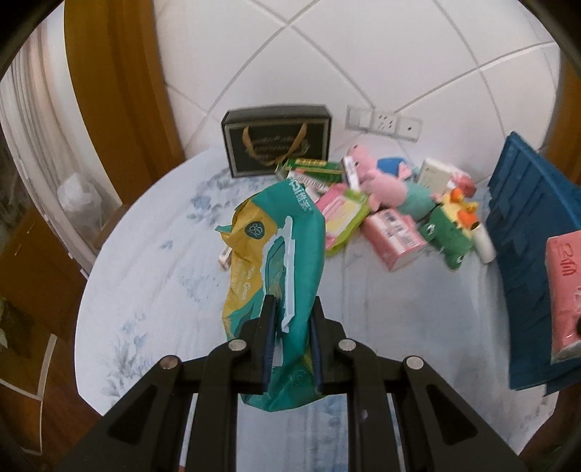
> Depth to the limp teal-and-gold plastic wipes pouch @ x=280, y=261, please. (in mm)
I'd say 123 mm.
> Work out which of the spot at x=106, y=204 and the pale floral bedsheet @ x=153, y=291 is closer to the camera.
the pale floral bedsheet @ x=153, y=291
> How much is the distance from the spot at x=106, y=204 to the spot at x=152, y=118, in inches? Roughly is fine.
Best guess: 32 in.
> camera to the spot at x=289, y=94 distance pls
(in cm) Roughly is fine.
Approximately 59 cm.
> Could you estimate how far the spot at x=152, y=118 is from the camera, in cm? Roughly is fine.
Somewhere near 57 cm.
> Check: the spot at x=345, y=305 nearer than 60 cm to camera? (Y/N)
Y
